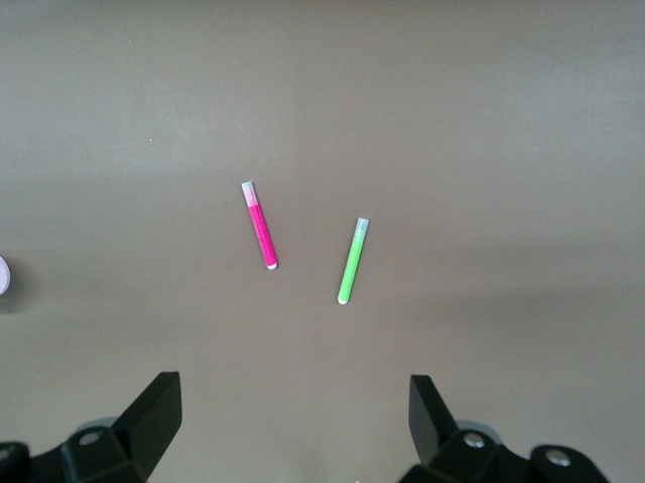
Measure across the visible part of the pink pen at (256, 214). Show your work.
Actual size ≈ 13.1 cm
Edges: (246, 182), (273, 267)
Size in pixels = √((273 - 246)² + (267 - 182)²) = 89 px
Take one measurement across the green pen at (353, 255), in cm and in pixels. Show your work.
Actual size ≈ 13.0 cm
Edges: (342, 303), (363, 219)
Size in pixels = √((363 - 342)² + (303 - 219)²) = 87 px
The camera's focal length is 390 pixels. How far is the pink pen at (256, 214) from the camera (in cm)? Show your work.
Depth = focal length · actual size / size in pixels = 390 · 13.1 / 89 = 57.4 cm
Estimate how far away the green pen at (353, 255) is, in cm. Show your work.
Depth = focal length · actual size / size in pixels = 390 · 13.0 / 87 = 58.3 cm
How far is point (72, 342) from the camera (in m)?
0.63
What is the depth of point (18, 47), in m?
0.55
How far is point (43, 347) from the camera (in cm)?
63.2
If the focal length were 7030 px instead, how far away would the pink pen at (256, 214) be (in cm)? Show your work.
Depth = focal length · actual size / size in pixels = 7030 · 13.1 / 89 = 1034.8 cm
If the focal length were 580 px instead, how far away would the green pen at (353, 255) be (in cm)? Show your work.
Depth = focal length · actual size / size in pixels = 580 · 13.0 / 87 = 86.7 cm
